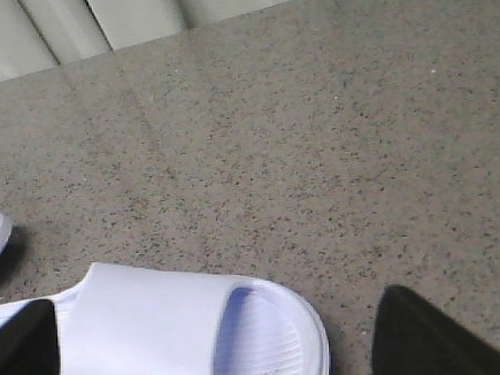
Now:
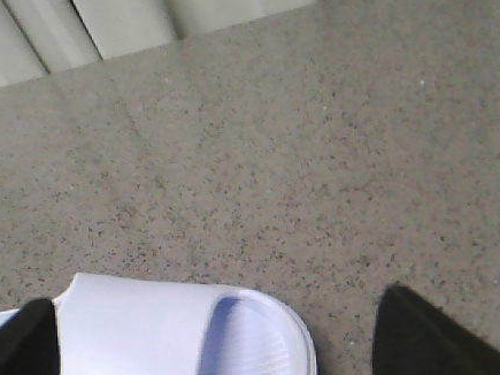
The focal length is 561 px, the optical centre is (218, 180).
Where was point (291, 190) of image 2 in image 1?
[302, 181]
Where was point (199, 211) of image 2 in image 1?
[211, 202]
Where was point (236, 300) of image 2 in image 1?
[249, 290]
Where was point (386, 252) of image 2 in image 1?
[398, 243]
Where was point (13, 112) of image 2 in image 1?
[24, 103]
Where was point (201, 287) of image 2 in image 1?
[215, 277]
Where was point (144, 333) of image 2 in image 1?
[159, 323]
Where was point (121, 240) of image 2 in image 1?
[134, 231]
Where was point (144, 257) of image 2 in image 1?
[157, 247]
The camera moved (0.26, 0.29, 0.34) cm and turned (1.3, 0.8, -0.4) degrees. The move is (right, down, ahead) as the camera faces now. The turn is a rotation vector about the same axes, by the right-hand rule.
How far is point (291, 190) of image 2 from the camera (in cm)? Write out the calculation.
Same point in image 1: (302, 181)
Lens distortion: small
Without the rotation = (302, 181) rotated by (-1.3, -0.8, 0.4) degrees = (294, 194)
Shift in y = 194 - 190 = 4 px, too small to triangulate
Depth ≈ 38.0 cm
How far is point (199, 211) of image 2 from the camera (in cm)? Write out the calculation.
Same point in image 1: (211, 202)
Lens distortion: small
Without the rotation = (211, 202) rotated by (-1.3, -0.8, 0.4) degrees = (203, 215)
Shift in x = 203 - 199 = 4 px, too small to triangulate
Depth ≈ 39.6 cm
